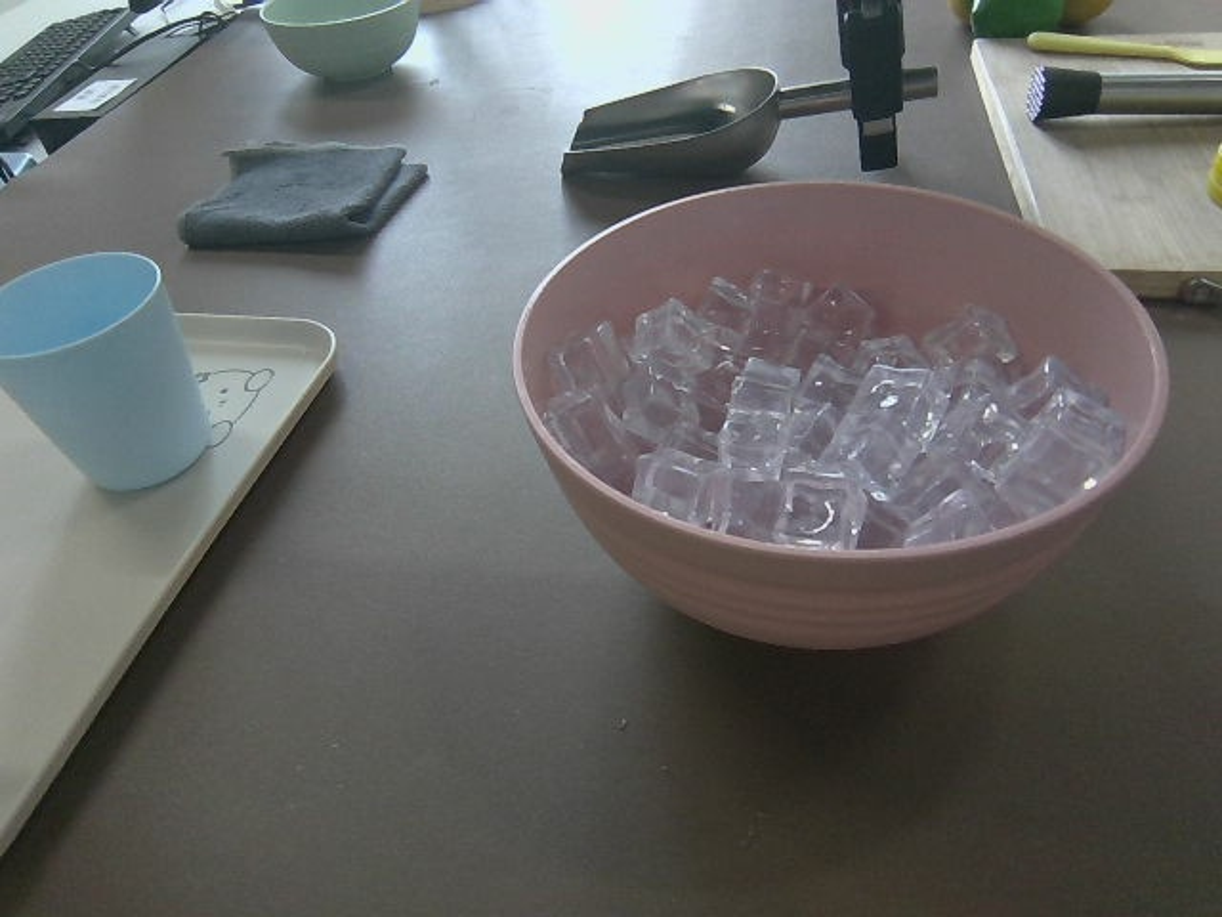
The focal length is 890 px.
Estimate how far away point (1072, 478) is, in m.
0.25
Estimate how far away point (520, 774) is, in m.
0.29
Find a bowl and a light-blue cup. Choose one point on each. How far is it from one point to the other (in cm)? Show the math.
Bowl: at (923, 253), depth ≈ 34.8 cm
Light-blue cup: at (96, 363), depth ≈ 34.6 cm
Difference across the image ≈ 32.6 cm
Depth difference = 34.8 - 34.6 = 0.2 cm
Distance = √(difference across the image² + depth difference²) = √(32.6² + 0.2²) = 32.6 cm
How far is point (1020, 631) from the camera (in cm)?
30.9
